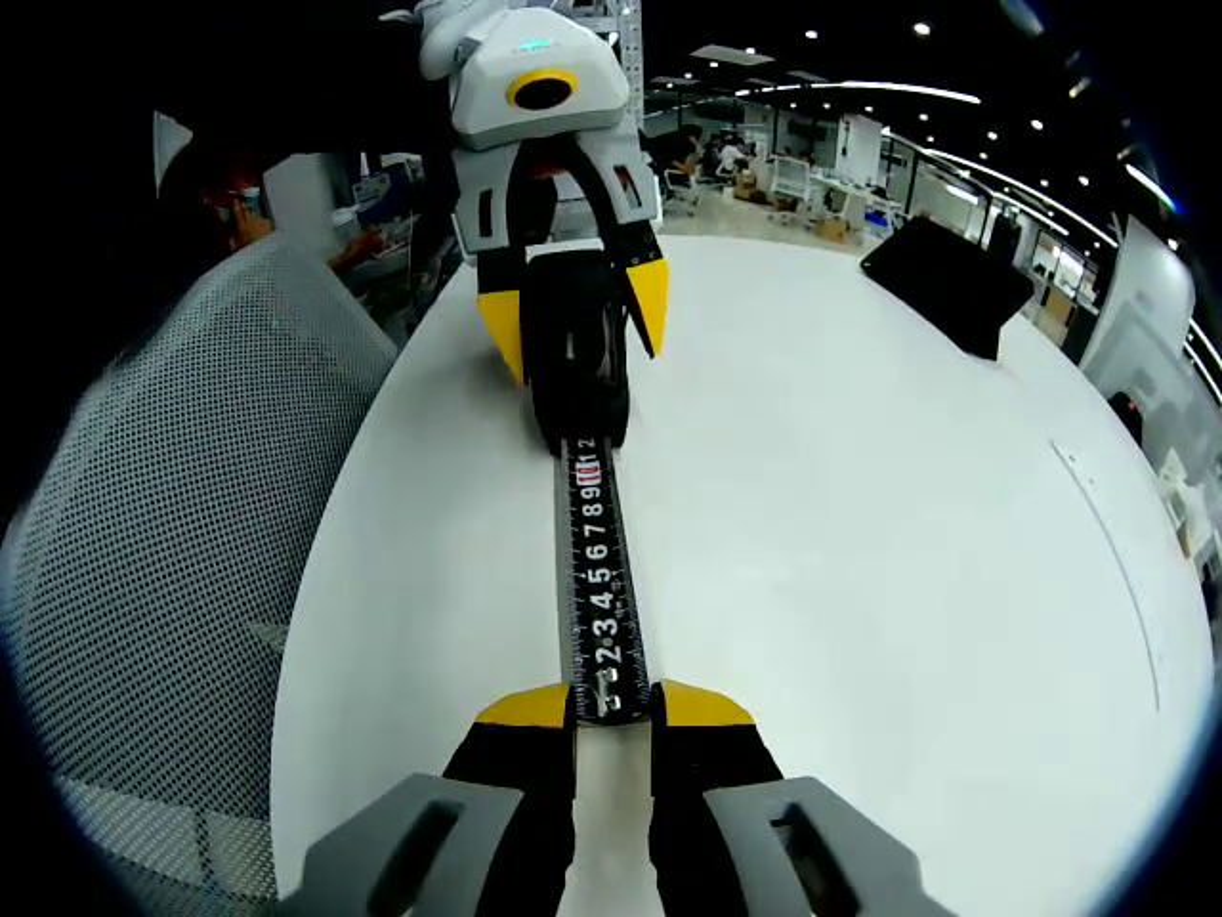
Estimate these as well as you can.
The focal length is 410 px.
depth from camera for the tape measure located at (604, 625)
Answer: 131 millimetres
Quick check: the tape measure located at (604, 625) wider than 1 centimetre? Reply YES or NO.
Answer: YES
